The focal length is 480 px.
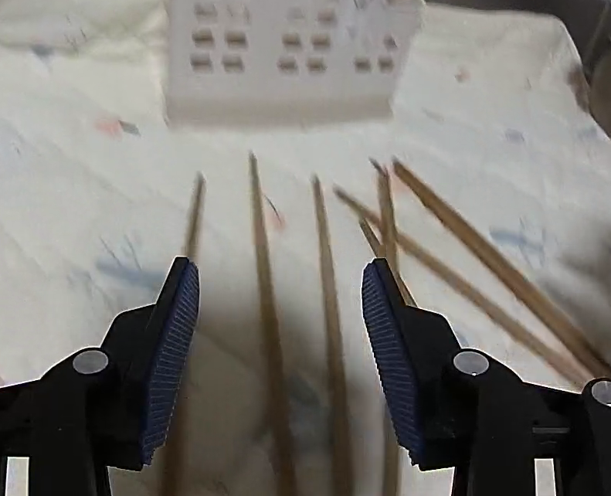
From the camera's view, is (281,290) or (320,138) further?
(320,138)

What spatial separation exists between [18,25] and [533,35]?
57.5 centimetres

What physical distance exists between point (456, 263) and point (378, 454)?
13.8 centimetres

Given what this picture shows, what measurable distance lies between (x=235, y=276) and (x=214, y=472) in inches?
4.34

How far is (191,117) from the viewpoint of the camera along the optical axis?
335mm

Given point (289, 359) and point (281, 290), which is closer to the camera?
point (289, 359)

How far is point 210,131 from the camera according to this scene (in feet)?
1.111

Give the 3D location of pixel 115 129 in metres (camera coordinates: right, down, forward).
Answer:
(-0.138, -0.083, 0.319)

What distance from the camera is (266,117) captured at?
0.348 meters

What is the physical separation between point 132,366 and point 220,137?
10.90 inches

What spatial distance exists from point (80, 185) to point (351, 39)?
0.704 feet

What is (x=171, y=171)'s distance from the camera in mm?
304

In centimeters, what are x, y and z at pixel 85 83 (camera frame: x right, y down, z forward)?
(-17.8, -12.6, 33.7)

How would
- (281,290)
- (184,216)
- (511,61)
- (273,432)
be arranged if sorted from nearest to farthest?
(273,432)
(281,290)
(184,216)
(511,61)

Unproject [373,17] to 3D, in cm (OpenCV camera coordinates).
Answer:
(5.1, -16.2, 30.9)

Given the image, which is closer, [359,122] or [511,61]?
[359,122]

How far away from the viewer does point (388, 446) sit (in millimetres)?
210

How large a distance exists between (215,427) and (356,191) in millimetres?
188

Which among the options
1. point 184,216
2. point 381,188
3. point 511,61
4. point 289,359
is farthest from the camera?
point 511,61

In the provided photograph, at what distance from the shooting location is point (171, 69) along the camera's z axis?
0.998 ft

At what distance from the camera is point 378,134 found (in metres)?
0.376

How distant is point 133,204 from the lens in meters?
0.278

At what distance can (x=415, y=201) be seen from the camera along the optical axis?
32.8 centimetres
